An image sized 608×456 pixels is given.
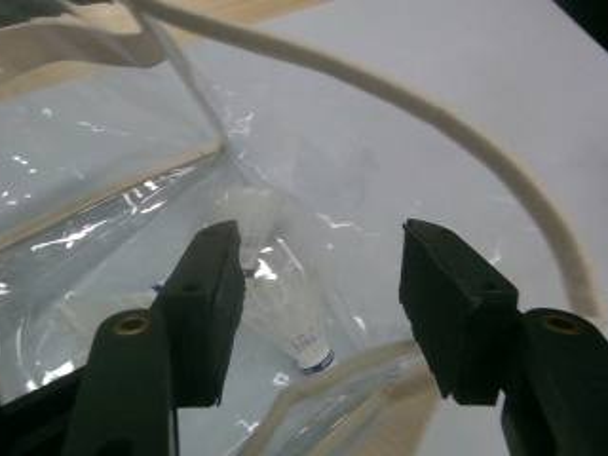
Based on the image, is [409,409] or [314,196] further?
[314,196]

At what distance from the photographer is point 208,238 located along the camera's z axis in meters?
0.096

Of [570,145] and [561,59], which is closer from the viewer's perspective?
[570,145]

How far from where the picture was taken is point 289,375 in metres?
0.301

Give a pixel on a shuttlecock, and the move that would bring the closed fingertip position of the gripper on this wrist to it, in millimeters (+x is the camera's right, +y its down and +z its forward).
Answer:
(287, 314), offset (-16, 59, 203)

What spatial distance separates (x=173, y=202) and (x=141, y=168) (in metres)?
0.040

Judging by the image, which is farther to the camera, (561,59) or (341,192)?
(561,59)

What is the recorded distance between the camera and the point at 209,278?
7.7 cm

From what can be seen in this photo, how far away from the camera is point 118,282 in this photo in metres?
0.293

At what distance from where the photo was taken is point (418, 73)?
0.461 meters

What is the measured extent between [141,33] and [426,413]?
0.669ft

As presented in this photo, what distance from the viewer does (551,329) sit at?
0.226 feet

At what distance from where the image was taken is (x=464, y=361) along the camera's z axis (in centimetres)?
7.6

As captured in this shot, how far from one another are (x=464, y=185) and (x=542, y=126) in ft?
0.493

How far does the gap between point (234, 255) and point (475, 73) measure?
486mm

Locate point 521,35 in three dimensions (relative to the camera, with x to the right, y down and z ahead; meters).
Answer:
(0.278, -0.247, 0.540)

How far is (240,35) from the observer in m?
0.156

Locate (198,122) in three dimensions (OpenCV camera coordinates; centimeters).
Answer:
(-9.4, -9.3, 36.0)
